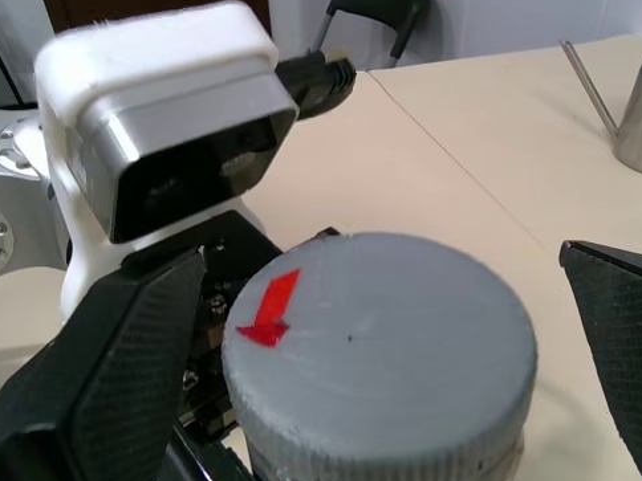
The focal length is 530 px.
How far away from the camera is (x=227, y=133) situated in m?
0.100

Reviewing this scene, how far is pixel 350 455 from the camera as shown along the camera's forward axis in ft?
0.218

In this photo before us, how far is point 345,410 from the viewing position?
0.230ft

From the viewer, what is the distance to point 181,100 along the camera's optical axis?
0.095 m

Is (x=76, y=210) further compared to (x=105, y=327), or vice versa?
(x=76, y=210)

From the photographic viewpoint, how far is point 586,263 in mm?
91

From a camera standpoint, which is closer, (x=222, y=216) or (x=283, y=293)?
(x=283, y=293)

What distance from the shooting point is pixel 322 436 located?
6.9 centimetres

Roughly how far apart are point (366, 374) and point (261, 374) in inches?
0.62

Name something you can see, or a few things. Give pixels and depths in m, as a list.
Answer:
- lid (381, 342): 0.076 m

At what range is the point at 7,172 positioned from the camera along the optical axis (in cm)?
17.2

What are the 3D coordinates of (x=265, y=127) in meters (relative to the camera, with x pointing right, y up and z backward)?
(-0.011, 0.023, -0.106)

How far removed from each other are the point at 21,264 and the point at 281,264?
14.8 cm

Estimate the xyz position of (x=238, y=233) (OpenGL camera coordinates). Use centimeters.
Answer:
(-2.2, 0.2, -14.0)

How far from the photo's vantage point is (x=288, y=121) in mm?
109

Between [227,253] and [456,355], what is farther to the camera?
[227,253]

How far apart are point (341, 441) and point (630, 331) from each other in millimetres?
48
